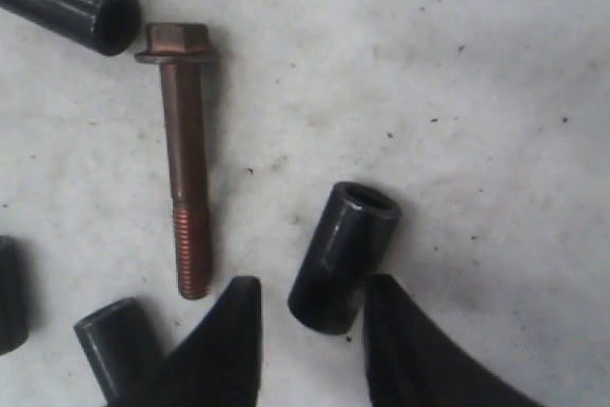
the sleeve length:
3.7cm
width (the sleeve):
1.7cm
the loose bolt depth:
13.1cm
